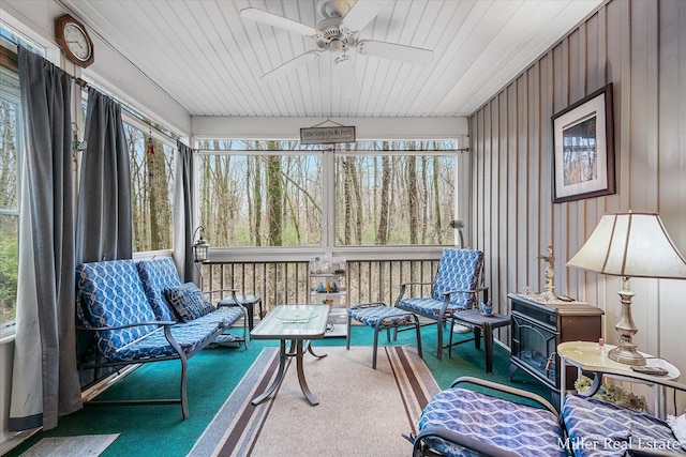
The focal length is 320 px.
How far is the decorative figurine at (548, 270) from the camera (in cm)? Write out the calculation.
Opposite edges: (549, 245), (553, 295)
Real size ≈ 38.9 cm
Apparent size = √((553 - 549)² + (295 - 245)²) = 50 px
Depth = focal length × real size / apparent size = 320 × 38.9 / 50 = 249.0 cm
